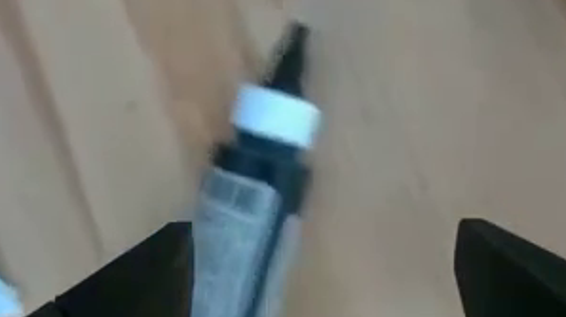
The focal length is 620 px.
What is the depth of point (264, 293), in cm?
19.4
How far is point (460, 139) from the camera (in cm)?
20.6
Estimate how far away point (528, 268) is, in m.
0.084
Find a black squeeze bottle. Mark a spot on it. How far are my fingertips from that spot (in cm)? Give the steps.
Where the fingertips would meet: pixel (338, 256), depth ≈ 10.9 cm
Black squeeze bottle: pixel (255, 183), depth ≈ 19.1 cm
Forward = object depth - fingertip depth = 19.1 - 10.9 = 8.2 cm
Right of the fingertips ≈ -1.8 cm
Down from the fingertips ≈ -0.8 cm
Distance = sqrt(forward^2 + right^2 + down^2) = sqrt(8.2^2 + (-1.8)^2 + (-0.8)^2) = 8.4 cm
